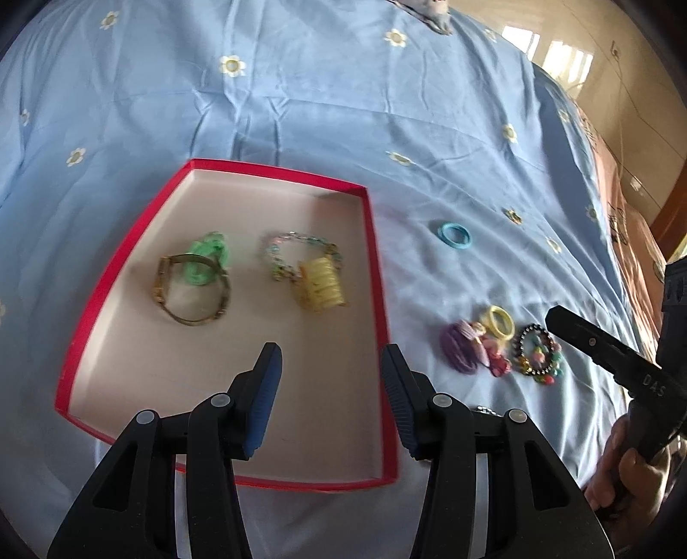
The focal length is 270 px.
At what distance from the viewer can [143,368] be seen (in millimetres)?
132

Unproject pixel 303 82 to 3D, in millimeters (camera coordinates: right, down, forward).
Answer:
(-63, -338, 361)

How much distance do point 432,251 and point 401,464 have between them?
21.3cm

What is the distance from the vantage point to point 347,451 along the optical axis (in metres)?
0.140

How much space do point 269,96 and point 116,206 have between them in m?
0.289

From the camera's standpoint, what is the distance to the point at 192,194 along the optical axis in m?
0.244

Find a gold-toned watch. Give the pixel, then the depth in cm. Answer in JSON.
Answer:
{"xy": [192, 288], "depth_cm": 18.1}

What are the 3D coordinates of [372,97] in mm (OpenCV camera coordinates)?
(56, -331, 400)

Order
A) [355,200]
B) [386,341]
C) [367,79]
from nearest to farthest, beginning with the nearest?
[386,341]
[355,200]
[367,79]

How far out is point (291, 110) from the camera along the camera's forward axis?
1.211 ft

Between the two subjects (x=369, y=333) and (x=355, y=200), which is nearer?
(x=369, y=333)

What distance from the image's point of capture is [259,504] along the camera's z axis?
0.106 m

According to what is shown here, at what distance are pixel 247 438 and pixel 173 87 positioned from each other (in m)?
0.492

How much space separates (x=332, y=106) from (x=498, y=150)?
375mm

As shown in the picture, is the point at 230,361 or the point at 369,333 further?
the point at 369,333

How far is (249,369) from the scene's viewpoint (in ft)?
0.520

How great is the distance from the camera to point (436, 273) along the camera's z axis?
0.258 metres

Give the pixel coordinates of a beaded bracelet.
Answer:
[296,252]

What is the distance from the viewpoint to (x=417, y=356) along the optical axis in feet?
0.633

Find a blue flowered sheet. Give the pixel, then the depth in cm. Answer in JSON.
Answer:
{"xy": [300, 107], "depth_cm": 37.3}
